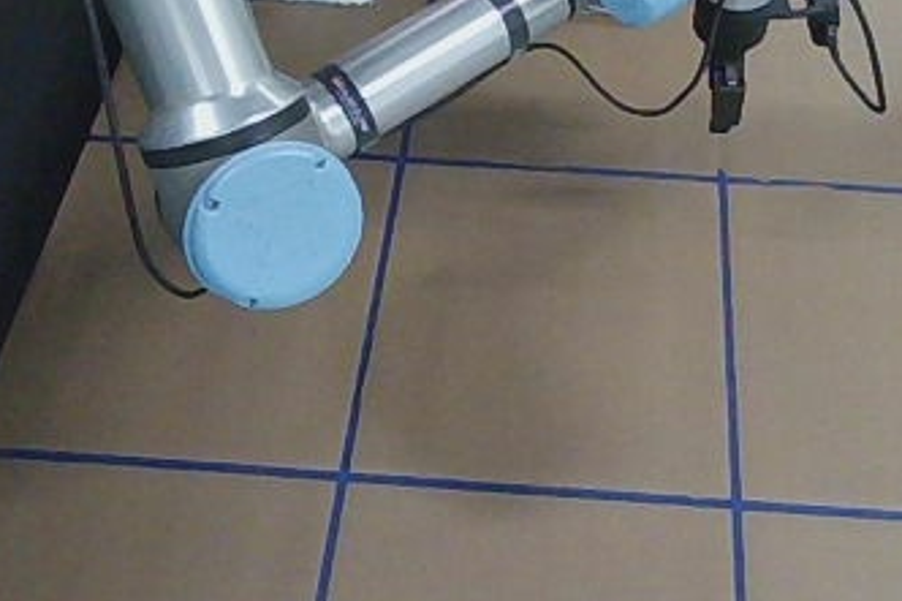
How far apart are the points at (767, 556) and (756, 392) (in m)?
0.171
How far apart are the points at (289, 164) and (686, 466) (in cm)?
58.1
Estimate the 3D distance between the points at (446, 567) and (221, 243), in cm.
48.5
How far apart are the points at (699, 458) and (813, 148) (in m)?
0.445
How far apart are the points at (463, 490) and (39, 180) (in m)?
0.736
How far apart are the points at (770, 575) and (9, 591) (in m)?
0.729
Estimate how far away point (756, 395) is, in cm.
107.3
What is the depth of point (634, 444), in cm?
104.4
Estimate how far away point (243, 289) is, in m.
0.651
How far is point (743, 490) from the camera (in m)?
1.016
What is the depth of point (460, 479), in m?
1.021
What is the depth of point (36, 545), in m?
0.981
